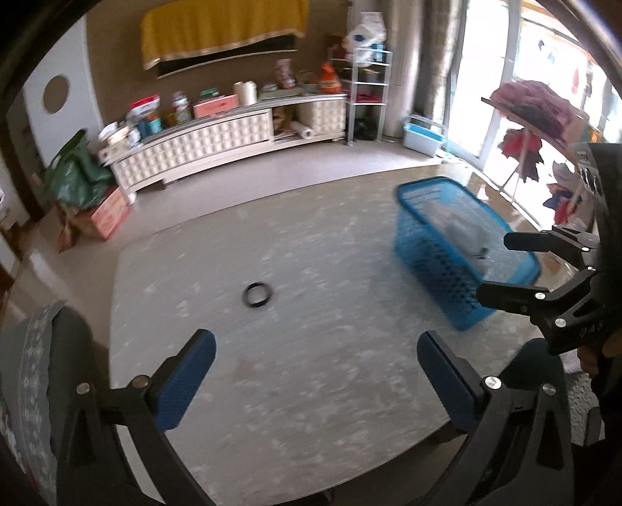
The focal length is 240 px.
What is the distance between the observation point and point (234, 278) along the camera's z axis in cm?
39.5

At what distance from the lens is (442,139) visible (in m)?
1.566

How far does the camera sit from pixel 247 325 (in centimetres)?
34.2

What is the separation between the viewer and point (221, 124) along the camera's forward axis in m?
1.218

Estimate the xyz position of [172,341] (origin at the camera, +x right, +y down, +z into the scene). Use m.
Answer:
(-0.226, 0.129, 0.316)

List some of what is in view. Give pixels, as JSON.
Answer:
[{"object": "cushioned chair", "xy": [35, 350]}]

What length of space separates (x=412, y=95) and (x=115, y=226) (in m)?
2.364

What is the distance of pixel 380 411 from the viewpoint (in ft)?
0.853

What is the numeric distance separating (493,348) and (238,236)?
524 mm

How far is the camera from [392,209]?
0.519 metres

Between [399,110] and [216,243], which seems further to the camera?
[399,110]

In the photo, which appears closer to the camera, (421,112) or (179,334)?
(179,334)

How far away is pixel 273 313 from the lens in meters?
0.356

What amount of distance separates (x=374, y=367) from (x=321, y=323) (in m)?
0.103

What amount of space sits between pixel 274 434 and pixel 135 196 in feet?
5.567

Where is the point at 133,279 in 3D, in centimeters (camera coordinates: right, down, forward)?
(-37.2, 3.9, 38.6)

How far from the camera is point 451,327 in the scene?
0.332 metres
